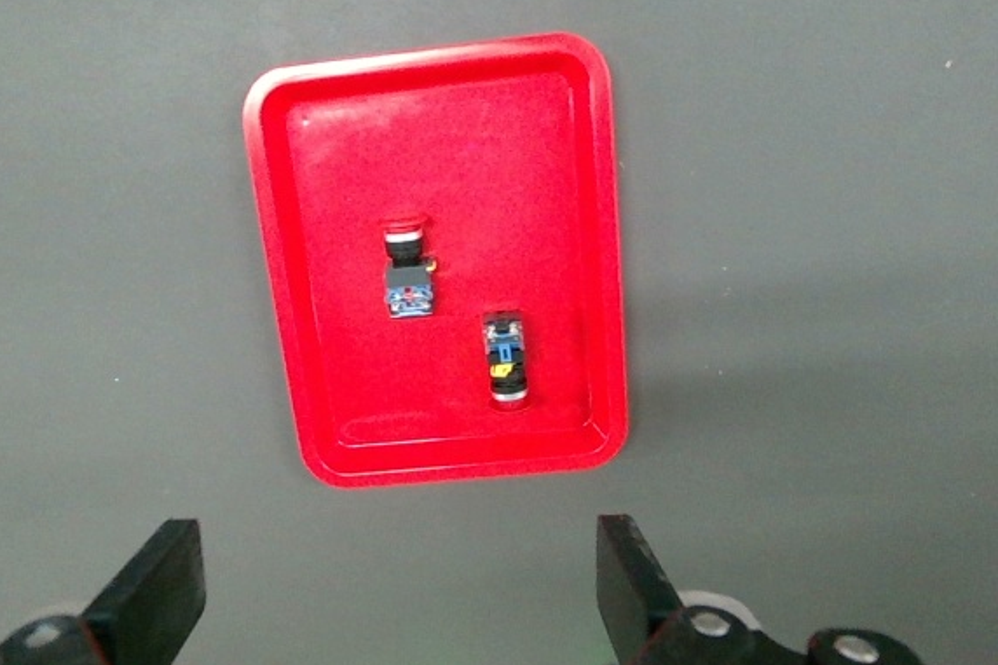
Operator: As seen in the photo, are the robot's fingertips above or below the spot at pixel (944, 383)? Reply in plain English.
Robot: The robot's fingertips appear below the spot at pixel (944, 383) in the photo.
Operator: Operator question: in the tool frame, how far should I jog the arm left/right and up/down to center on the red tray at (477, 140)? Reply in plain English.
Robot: The in-plane displacement from the gripper axis to the red tray at (477, 140) amounts to 34 millimetres right and 156 millimetres up.
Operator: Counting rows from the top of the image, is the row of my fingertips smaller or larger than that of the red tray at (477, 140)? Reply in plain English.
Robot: The row number is larger for the fingertips.
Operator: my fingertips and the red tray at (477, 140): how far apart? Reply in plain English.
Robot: The straight-line distance between the gripper tips and the red tray is 395 millimetres.
